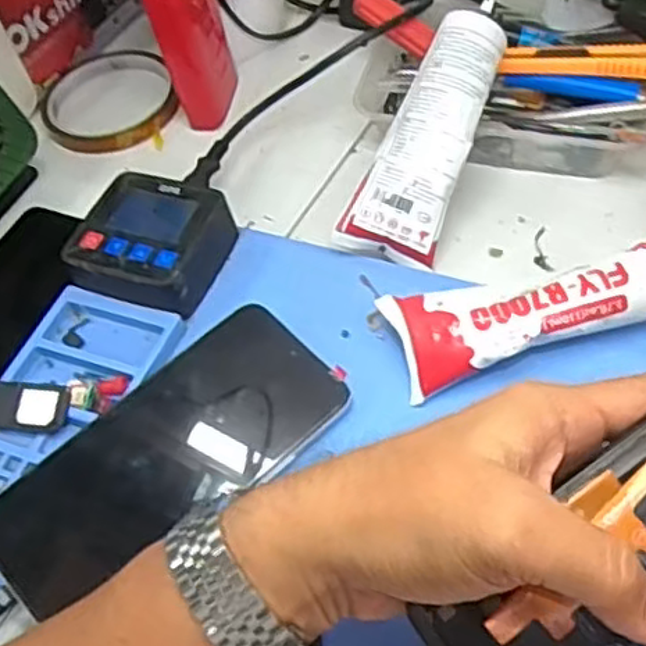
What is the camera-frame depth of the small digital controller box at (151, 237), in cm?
43.3
